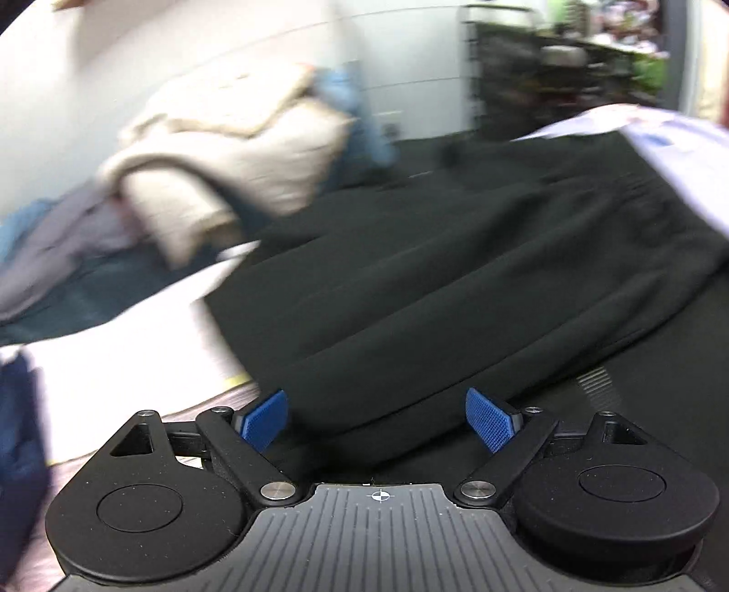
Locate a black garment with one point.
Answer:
[455,273]

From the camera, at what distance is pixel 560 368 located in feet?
0.606

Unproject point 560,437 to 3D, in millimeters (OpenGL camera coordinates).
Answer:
(54, -38, -83)

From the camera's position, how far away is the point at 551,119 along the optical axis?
2.206 ft

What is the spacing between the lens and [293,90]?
20.96 inches

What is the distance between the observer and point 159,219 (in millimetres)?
519

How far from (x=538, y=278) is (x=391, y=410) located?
0.125m

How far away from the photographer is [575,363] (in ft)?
0.615

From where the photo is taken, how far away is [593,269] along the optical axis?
20.5 centimetres

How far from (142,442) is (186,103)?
71.4 centimetres

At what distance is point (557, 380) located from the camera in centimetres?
18.9

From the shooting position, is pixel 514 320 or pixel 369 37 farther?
pixel 369 37

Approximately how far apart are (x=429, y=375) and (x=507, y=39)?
0.899 m

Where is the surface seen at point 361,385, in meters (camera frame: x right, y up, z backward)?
(-0.007, -0.043, -0.184)

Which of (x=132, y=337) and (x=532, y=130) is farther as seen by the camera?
(x=532, y=130)

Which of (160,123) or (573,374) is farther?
(160,123)

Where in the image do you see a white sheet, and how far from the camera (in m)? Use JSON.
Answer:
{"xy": [136, 328], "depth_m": 0.340}

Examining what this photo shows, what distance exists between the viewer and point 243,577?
3.7 cm

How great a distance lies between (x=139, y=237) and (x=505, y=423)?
2.416 ft
